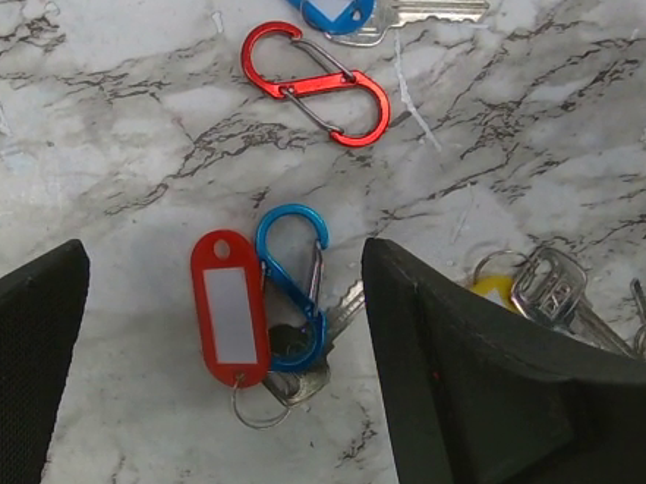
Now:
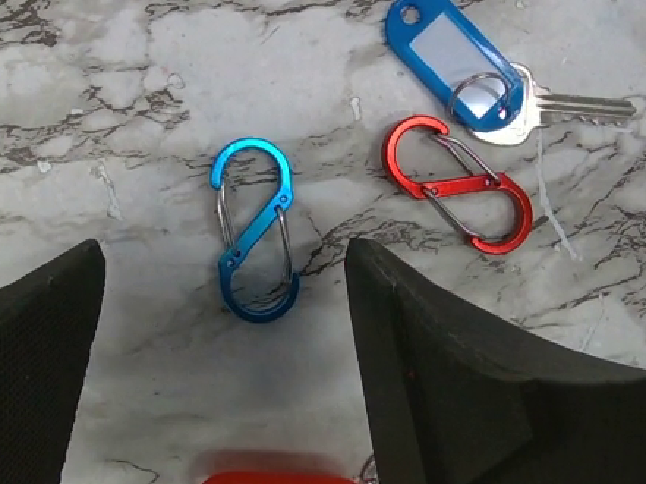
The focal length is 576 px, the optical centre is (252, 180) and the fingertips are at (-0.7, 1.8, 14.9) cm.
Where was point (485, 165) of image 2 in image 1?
[340, 64]
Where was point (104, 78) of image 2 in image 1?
out of view
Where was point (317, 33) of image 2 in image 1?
out of view
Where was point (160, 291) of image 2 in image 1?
[49, 198]
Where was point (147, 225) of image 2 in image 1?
[33, 138]
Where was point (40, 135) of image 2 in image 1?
out of view
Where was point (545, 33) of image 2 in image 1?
out of view
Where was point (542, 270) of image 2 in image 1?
[409, 163]
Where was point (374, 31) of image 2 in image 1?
out of view
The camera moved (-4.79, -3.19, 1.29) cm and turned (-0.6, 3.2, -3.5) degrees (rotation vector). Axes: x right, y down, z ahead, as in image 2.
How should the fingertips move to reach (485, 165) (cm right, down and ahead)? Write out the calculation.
In image 1: (340, 64)
Lens distortion: small
Corrected for the turn = (340, 64) rotated by (0.6, -3.2, 3.5) degrees = (315, 63)
Shift in x = 315 - 485 = -170 px
Pixels from centre = 315 - 252 = 63 px
Depth = (focal length × move right - pixels from centre × move ahead) / shift = (576 × (-4.79) - 63 × 1.29) / (-170) = (-2759.04 - 81.27) / (-170) = -2840.31 / (-170) = 16.7 cm
Right of the camera = (x - centre x) × depth / focal length = (485 - 252) × 16.7 / 576 = 6.8 cm
Down from the camera = (y - centre y) × depth / focal length = (165 - 180) × 16.7 / 576 = -0.4 cm
From the fingertips = (right, down, depth) - fingertips = (6.8, -0.4, 16.7) - (-0.7, 1.8, 14.9) = (7.5, -2.2, 1.8) cm
Would closing now pinch that exact spot? no
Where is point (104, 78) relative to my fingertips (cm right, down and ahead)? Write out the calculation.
In image 1: out of view, so can't triangulate
Depth ≈ 16.1 cm
Right of the camera = (x - centre x) × depth / focal length = (104 - 252) × 16.1 / 576 = -4.1 cm
Down from the camera = (y - centre y) × depth / focal length = (78 - 180) × 16.1 / 576 = -2.9 cm
From the fingertips = (right, down, depth) - fingertips = (-4.1, -2.9, 16.1) - (-0.7, 1.8, 14.9) = (-3.4, -4.7, 1.2) cm
Would closing now pinch that exact spot? no
